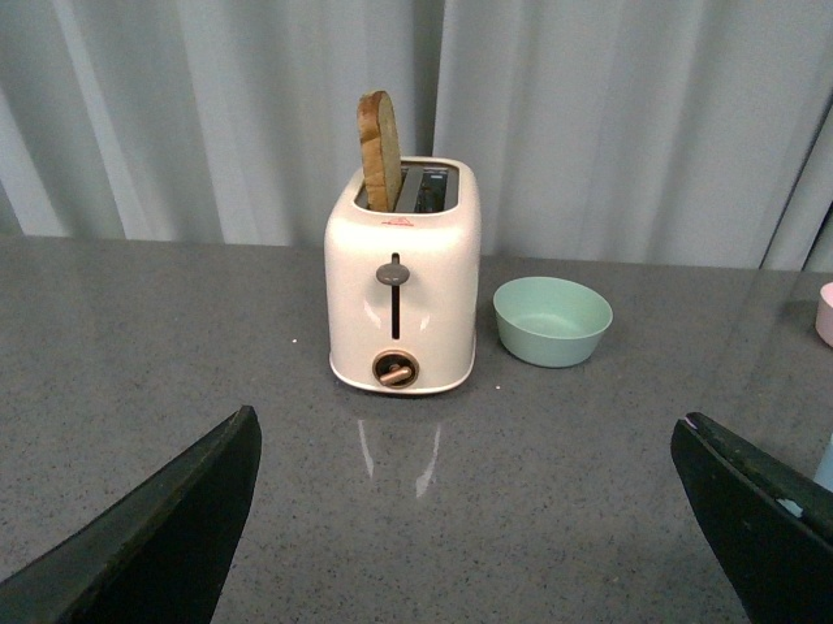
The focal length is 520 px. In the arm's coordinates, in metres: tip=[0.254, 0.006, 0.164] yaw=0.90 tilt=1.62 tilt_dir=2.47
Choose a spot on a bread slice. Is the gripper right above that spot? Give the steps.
Bread slice: at (380, 148)
Going straight down, the gripper lands: below the picture
Offset right in the picture ~ -0.036 m
Offset up in the picture ~ 0.358 m
Picture right, in the arm's axes = (cos(yaw), sin(yaw)) = (cos(0.90), sin(0.90)) = (0.622, 0.783)
Picture up, in the arm's axes = (-sin(yaw), cos(yaw)) = (-0.783, 0.622)
Move = offset right * picture right + offset up * picture up = -0.036 * (0.622, 0.783) + 0.358 * (-0.783, 0.622) = (-0.303, 0.194) m
Goal = tip + move = (0.254, 0.006) + (-0.303, 0.194) = (-0.049, 0.200) m
Distance to move = sqrt((-0.303)**2 + 0.194**2) = 0.360 m
Lined up (within 0.02 m)? 0.360 >= 0.02, so no
